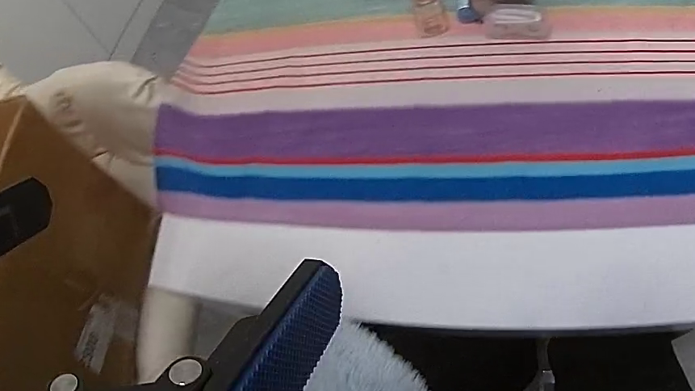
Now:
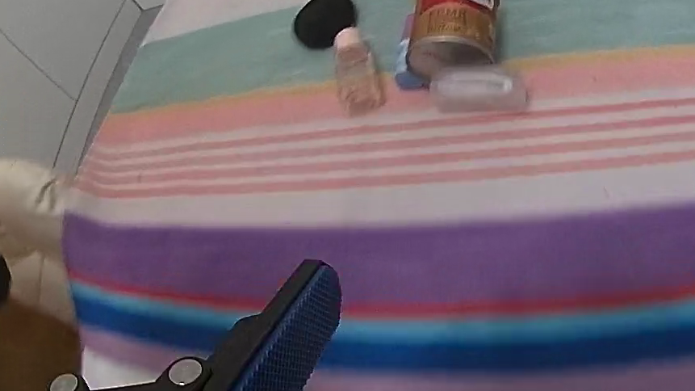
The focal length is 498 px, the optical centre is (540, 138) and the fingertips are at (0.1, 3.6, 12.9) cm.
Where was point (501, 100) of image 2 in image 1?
[533, 28]
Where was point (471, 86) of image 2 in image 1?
[513, 16]
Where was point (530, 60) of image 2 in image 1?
[551, 9]
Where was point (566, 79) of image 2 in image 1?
[576, 21]
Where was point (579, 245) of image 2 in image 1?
[580, 121]
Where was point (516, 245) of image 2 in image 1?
[537, 119]
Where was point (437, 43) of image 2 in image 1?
out of view
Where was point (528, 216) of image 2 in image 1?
[546, 102]
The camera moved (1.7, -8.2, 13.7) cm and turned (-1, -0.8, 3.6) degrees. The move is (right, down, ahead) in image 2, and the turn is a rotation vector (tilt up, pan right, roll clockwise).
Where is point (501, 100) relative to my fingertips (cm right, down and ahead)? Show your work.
Match in image 1: (533, 28)
Lens distortion: small
Corrected for the turn = (533, 28) rotated by (1, 0.8, -3.6) degrees = (533, 19)
Shift in y = 19 - 100 = -81 px
Pixels from centre = 19 - 138 = -119 px
Depth = (focal length · move down - pixels from centre · move ahead) / shift = (498 · (-8.2) - (-119) · 13.7) / (-81) = (-4083.6 - (-1630.3)) / (-81) = -2453.3 / (-81) = 30.3 cm
Right of the camera = (x - centre x) · depth / focal length = (501 - 540) · 30.3 / 498 = -2.4 cm
Down from the camera = (y - centre y) · depth / focal length = (100 - 138) · 30.3 / 498 = -2.3 cm
From the fingertips = (right, down, depth) - fingertips = (-2.4, -2.3, 30.3) - (0.1, 3.6, 12.9) = (-2.5, -5.9, 17.4) cm
Would closing now pinch that exact spot? no
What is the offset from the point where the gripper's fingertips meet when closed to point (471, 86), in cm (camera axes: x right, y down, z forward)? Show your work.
Match in image 1: (513, 16)
Lens distortion: small
Corrected for the turn = (513, 16) rotated by (1, 0.8, -3.6) degrees = (512, 9)
Shift in y = 9 - 86 = -77 px
Pixels from centre = 9 - 138 = -129 px
Depth = (focal length · move down - pixels from centre · move ahead) / shift = (498 · (-8.2) - (-129) · 13.7) / (-77) = (-4083.6 - (-1767.3)) / (-77) = -2316.3 / (-77) = 30.1 cm
Right of the camera = (x - centre x) · depth / focal length = (471 - 540) · 30.1 / 498 = -4.2 cm
Down from the camera = (y - centre y) · depth / focal length = (86 - 138) · 30.1 / 498 = -3.1 cm
From the fingertips = (right, down, depth) - fingertips = (-4.2, -3.1, 30.1) - (0.1, 3.6, 12.9) = (-4.3, -6.7, 17.2) cm
Would closing now pinch that exact spot? no
